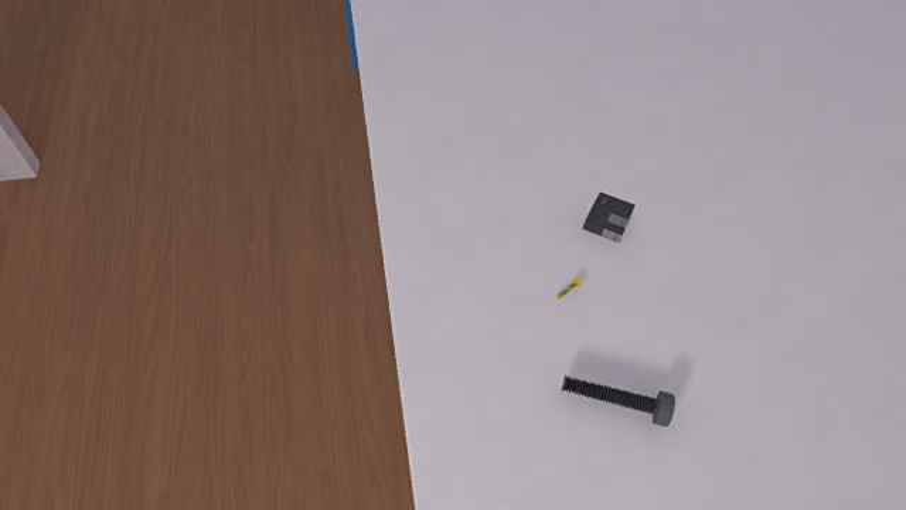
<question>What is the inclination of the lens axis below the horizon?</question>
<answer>56°.</answer>
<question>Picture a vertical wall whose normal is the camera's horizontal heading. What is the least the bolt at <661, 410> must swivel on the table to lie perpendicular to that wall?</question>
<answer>76°.</answer>
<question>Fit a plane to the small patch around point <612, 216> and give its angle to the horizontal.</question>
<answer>14°.</answer>
